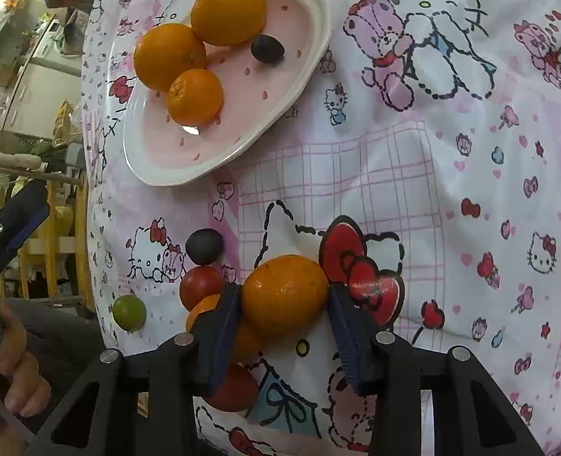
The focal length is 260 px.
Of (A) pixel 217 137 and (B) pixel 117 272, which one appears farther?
(B) pixel 117 272

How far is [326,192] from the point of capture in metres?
0.130

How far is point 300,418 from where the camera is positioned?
11.3 centimetres

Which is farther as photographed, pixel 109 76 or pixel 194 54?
pixel 109 76

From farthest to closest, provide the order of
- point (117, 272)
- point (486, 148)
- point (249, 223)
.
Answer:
point (117, 272) → point (249, 223) → point (486, 148)

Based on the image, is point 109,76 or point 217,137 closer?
point 217,137

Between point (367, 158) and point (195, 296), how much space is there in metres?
0.125

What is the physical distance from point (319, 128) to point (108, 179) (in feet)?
0.687

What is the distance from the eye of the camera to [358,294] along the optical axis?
0.384 ft

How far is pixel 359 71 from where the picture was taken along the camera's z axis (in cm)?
12.0

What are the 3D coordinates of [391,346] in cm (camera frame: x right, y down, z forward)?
(3.5, 3.7, 7.0)

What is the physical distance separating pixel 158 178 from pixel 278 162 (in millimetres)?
83

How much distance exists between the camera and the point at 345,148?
127mm

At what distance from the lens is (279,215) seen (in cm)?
14.6

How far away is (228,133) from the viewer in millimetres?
165

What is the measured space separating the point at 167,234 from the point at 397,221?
0.166m

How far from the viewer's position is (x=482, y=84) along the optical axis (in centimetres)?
8.5

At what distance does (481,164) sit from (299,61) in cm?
12.2

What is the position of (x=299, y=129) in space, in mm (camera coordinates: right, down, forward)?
(11, -56, 141)

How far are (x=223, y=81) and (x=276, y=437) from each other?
0.823ft

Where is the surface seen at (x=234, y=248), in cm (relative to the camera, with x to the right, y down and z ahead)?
(-2.9, 1.3, 16.3)

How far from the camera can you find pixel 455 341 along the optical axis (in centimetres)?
8.7

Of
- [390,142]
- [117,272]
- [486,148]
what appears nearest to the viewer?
[486,148]
